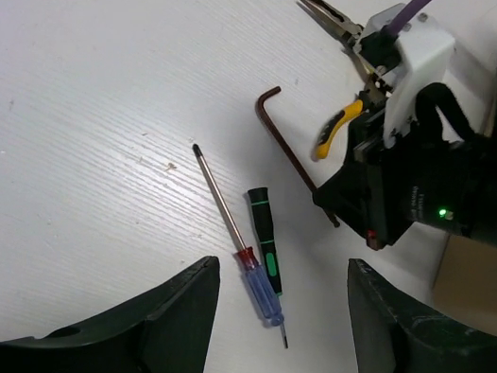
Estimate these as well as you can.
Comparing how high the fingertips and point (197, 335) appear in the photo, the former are higher.
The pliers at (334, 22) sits 33 centimeters from the gripper's fingertips.
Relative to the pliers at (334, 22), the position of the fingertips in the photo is lower.
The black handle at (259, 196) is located 18 centimeters from the end effector's fingertips.
